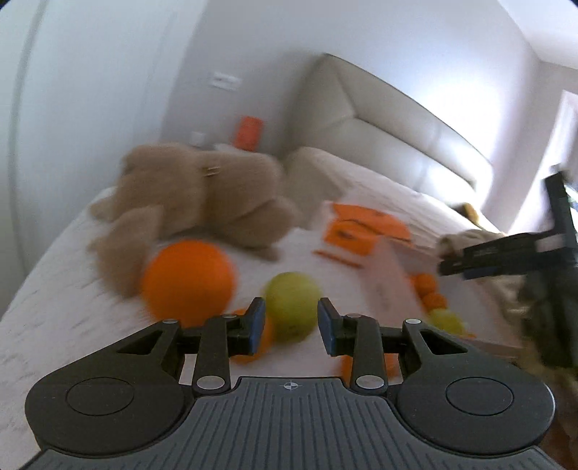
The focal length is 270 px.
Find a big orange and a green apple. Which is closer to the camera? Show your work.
Big orange: at (188, 278), depth ≈ 18.3 cm
Green apple: at (293, 307), depth ≈ 21.8 cm
Compare the depths: 18.3 < 21.8
Closer to the camera: big orange
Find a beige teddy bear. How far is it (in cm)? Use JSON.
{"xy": [202, 195], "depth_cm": 27.4}
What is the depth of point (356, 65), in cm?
140.9
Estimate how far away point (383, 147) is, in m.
1.552
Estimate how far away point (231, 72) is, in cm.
134.5
